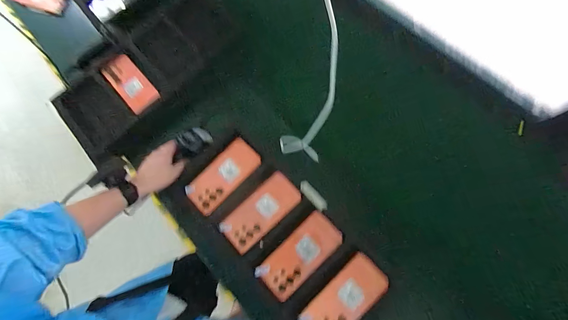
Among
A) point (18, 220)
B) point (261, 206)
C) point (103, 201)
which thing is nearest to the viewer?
point (18, 220)

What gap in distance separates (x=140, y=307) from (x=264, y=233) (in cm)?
24.9

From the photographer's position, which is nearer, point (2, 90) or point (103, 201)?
point (103, 201)

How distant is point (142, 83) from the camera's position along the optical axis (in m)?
0.705

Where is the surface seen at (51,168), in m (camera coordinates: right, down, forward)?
(-1.441, 0.050, 1.731)

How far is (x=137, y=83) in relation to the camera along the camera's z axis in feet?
2.323

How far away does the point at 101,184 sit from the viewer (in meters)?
0.508

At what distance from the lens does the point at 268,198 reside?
59.0 centimetres

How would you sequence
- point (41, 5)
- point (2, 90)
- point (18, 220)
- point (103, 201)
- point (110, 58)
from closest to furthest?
point (18, 220) → point (103, 201) → point (110, 58) → point (41, 5) → point (2, 90)

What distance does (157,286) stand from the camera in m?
0.578

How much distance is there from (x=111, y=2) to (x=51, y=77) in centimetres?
122.7

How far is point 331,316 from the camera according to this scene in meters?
0.531

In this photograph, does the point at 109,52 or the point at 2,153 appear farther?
the point at 2,153

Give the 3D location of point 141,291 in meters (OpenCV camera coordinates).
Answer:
(-0.280, 0.256, 0.546)

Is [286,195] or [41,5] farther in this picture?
[41,5]

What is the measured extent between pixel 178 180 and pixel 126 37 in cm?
43.1

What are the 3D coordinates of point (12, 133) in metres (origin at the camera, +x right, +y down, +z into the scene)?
(-1.586, -0.153, 1.629)

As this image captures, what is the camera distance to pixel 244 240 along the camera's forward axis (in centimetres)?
57.5

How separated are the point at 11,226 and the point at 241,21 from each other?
2.097ft

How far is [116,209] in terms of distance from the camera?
1.661 feet

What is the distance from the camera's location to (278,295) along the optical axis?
21.30 inches

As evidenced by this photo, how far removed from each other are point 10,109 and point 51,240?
1781mm

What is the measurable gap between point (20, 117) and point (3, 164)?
0.977 feet
